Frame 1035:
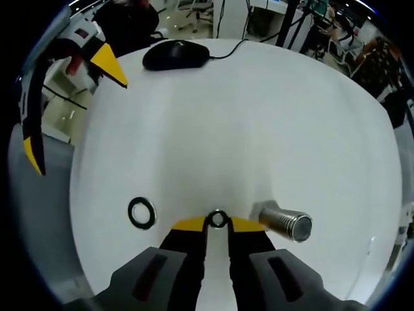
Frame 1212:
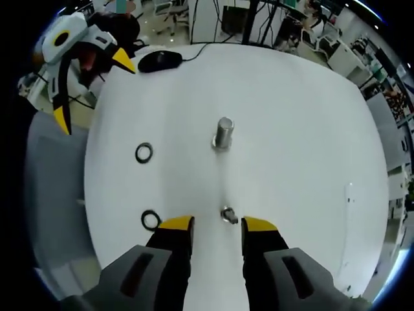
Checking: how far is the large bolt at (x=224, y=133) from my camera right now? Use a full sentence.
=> From the viewpoint of this photo, the large bolt at (x=224, y=133) is 6 in away.
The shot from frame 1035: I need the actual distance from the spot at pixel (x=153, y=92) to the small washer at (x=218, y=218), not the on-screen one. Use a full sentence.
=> distance from the spot at pixel (x=153, y=92) to the small washer at (x=218, y=218) is roughly 7 in
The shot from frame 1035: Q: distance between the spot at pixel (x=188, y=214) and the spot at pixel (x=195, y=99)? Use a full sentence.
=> The actual distance between the spot at pixel (x=188, y=214) and the spot at pixel (x=195, y=99) is close to 5 in.
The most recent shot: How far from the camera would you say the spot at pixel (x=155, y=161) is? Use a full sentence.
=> Along the camera's viewing axis, the spot at pixel (x=155, y=161) is 8 in out.
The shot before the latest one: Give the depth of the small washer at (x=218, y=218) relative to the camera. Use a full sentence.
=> The small washer at (x=218, y=218) appears at a camera distance of 5 in.
